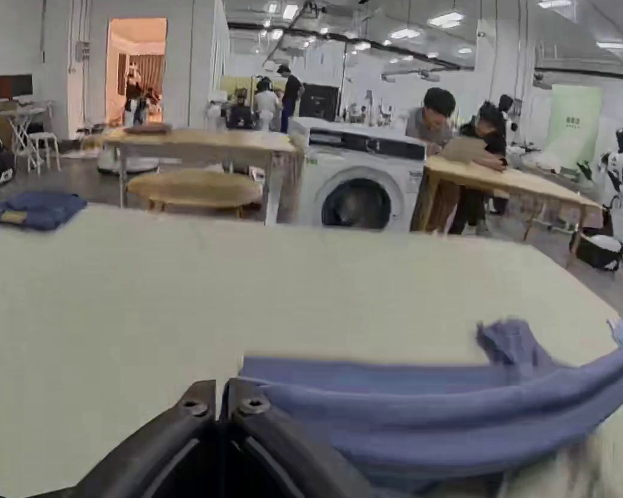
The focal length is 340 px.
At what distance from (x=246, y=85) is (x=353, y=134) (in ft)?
20.67

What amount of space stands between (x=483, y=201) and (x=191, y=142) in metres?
2.05

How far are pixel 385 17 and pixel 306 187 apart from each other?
8321mm

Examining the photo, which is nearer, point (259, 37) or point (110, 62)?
point (110, 62)

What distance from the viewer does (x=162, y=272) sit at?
2.109 feet

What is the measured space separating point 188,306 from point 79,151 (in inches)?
193.95

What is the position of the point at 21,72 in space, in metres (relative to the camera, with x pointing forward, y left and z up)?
(3.474, 4.376, 2.865)

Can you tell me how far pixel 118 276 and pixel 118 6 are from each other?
20.889 feet

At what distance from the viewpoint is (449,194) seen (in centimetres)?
234.6

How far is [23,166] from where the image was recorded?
3.05 metres

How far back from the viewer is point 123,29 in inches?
187.08

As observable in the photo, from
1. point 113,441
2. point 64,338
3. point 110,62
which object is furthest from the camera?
point 110,62

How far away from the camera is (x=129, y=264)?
638 millimetres

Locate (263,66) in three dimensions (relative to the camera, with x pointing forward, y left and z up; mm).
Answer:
(7209, 922, 4259)

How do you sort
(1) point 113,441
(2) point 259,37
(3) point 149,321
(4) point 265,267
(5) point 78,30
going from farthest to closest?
1. (2) point 259,37
2. (5) point 78,30
3. (4) point 265,267
4. (3) point 149,321
5. (1) point 113,441

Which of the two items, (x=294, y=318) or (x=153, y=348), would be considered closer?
(x=153, y=348)

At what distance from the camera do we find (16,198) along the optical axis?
0.72 metres

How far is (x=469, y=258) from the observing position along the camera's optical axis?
1.03 m

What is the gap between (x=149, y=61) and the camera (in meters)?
5.30

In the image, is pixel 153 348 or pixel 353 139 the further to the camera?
pixel 353 139

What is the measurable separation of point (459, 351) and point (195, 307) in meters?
0.48

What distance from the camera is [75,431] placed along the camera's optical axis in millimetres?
281

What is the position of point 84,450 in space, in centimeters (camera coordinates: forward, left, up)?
(26.8, 22.5, -22.6)
